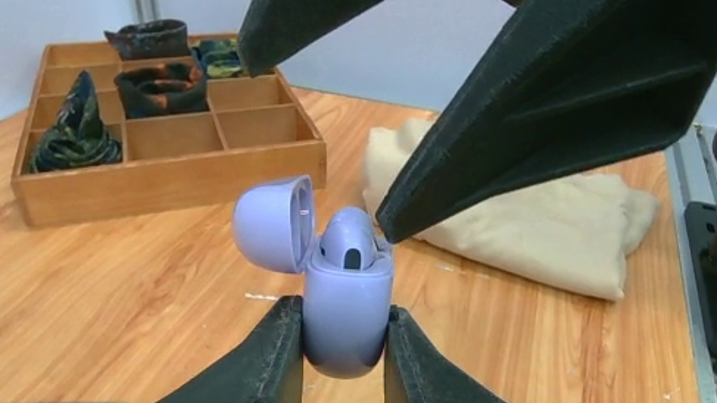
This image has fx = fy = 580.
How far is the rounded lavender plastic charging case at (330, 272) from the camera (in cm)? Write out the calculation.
True size: about 4.6 cm
Edge pixels: (274, 182), (380, 353)
Apparent size = sqrt((380 - 274)^2 + (353 - 182)^2) = 201 px
Distance from the camera = focal length * true size / apparent size = 580 * 4.6 / 201 = 13.3 cm
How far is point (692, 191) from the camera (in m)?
0.56
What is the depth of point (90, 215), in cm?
48.8
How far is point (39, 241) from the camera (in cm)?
46.7
